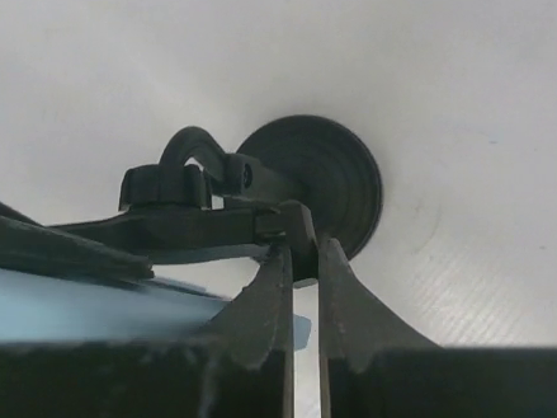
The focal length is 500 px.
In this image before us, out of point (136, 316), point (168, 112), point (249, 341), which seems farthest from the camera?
point (168, 112)

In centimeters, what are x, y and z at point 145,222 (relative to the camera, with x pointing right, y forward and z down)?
(-3.5, 13.4, 0.4)

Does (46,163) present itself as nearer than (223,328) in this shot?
No

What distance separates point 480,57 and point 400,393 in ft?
1.164

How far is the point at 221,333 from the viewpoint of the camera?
0.083m

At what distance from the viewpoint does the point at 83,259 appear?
0.114 metres

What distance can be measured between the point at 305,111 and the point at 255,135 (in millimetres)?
47

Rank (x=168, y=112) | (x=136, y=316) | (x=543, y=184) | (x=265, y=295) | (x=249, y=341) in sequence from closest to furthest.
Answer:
(x=249, y=341) → (x=265, y=295) → (x=136, y=316) → (x=543, y=184) → (x=168, y=112)

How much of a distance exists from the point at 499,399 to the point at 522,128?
341mm

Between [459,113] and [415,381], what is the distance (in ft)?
1.106

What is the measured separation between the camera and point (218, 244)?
5.17 inches

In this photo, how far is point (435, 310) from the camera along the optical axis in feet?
1.087

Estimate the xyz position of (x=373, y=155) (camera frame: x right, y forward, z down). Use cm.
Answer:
(6.8, 34.9, -3.8)

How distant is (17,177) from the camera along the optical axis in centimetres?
40.6

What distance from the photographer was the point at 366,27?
0.357 metres

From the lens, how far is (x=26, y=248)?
10.4 centimetres

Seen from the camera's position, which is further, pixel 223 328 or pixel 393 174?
pixel 393 174

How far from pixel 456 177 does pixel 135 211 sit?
25.6cm

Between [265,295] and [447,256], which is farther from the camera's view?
[447,256]

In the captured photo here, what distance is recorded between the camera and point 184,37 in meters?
0.386

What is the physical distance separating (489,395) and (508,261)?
32.6 centimetres

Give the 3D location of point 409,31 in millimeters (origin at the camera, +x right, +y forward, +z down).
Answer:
(95, 350, -129)

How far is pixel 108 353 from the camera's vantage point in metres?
0.035
